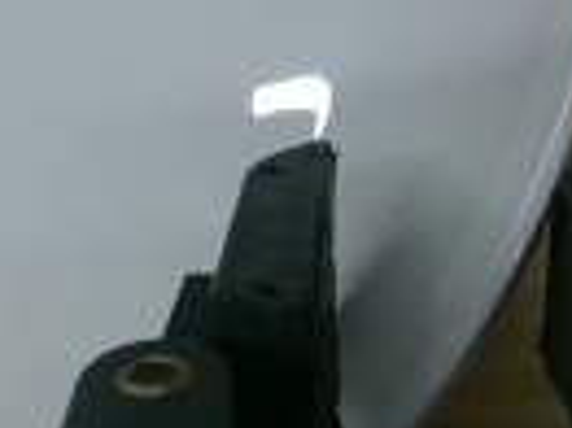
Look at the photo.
Q: What distance separates the spot at pixel <259, 45> from the top plate at <98, 76> in cm?
A: 3.4 cm
Q: Give the depth of the top plate at <98, 76> relative to the camera. I need it in cm.
A: 16.7 cm
Q: what's the real distance the spot at pixel <491, 351> to the spot at pixel <45, 89>
I need it in cm.
A: 8.9 cm
Q: How far do you reckon the spot at pixel <416, 98> is from the spot at pixel <412, 181> in cm?
A: 1.3 cm
Q: Find the depth of the spot at pixel <259, 45>. I need it in cm.
A: 14.8 cm
Q: Estimate how far the spot at pixel <355, 211> lies from the spot at pixel <513, 351> in the physical scene. I need it in cm.
A: 4.1 cm
Q: At what distance from the camera does the spot at pixel <513, 351> appear in cm?
A: 14.1 cm
